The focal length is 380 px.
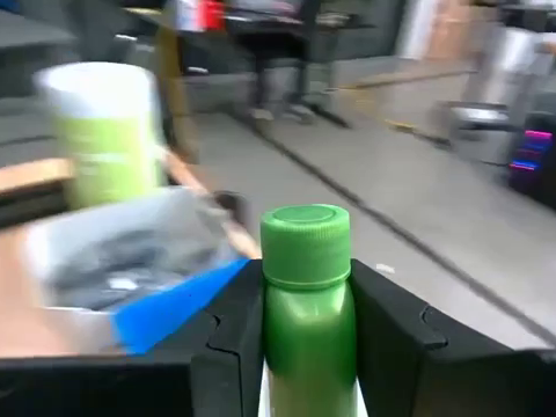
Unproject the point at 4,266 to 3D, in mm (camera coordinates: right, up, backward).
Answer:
(-335, -71, -449)

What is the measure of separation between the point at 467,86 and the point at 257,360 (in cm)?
498.4

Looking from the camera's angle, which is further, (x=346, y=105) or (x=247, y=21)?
(x=346, y=105)

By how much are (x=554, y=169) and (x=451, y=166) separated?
609 mm

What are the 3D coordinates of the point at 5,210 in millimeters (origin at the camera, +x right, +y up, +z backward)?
(-383, -2, -517)

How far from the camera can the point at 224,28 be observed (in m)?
2.17

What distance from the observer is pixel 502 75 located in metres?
3.37

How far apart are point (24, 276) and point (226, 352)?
48.7 cm

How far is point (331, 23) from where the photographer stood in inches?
99.97

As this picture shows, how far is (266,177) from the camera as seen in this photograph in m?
2.36

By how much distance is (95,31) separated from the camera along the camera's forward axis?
2.90 m

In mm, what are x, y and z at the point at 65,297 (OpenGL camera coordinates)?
(-227, -94, -394)

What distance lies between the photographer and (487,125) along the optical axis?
299.4 centimetres

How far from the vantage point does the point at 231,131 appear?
2.90 metres

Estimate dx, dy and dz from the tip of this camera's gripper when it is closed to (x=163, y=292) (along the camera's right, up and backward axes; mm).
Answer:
(-119, -62, -249)

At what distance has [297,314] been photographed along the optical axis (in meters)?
0.09

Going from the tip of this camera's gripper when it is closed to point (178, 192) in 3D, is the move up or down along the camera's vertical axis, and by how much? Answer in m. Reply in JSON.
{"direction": "up", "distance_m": 0.038}

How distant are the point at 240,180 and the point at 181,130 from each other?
0.62 meters

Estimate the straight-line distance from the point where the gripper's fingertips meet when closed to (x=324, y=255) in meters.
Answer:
0.03

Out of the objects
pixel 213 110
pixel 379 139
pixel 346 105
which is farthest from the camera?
pixel 346 105

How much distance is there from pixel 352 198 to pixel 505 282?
886 mm

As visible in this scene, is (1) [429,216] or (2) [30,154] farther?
(2) [30,154]

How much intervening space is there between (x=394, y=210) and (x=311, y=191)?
49.5 centimetres

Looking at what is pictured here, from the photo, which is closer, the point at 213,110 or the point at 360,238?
the point at 360,238

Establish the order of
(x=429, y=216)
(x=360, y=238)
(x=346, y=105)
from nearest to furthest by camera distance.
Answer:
(x=360, y=238) → (x=429, y=216) → (x=346, y=105)

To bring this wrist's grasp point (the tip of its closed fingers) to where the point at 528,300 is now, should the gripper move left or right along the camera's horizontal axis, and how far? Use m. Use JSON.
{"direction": "right", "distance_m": 1.102}

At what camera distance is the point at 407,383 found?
0.06 m
